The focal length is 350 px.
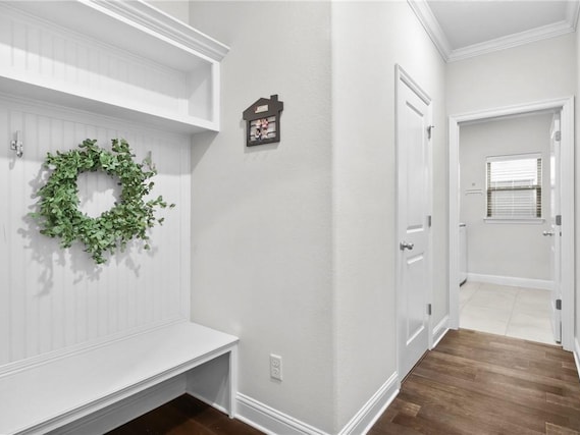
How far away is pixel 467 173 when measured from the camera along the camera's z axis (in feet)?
18.7

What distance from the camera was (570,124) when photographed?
2.81 m

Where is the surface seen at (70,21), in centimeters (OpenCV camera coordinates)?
(-100, -90, 160)

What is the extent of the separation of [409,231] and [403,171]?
43 centimetres

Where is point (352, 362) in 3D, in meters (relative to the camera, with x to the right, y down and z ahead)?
(0.30, 0.71, 1.70)

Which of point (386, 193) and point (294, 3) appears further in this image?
point (386, 193)

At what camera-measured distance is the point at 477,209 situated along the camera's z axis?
563 cm

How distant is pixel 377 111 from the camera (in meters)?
1.97

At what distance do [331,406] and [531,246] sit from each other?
4.93 metres

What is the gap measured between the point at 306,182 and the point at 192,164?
90 centimetres

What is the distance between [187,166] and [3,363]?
1303 millimetres

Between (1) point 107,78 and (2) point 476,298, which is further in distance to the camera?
(2) point 476,298

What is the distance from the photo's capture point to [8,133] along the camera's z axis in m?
1.49

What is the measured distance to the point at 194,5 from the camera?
7.24 feet

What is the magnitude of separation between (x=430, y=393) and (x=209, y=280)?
1544mm

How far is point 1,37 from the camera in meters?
1.47

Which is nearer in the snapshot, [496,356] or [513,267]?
[496,356]

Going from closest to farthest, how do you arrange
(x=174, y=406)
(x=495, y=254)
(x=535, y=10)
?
1. (x=174, y=406)
2. (x=535, y=10)
3. (x=495, y=254)

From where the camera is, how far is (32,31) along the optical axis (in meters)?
1.56

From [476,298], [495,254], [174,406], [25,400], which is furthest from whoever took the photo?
[495,254]

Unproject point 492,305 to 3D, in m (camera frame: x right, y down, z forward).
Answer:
(2.44, 1.06, 4.17)

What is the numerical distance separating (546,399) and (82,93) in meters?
3.00

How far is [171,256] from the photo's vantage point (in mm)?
2136
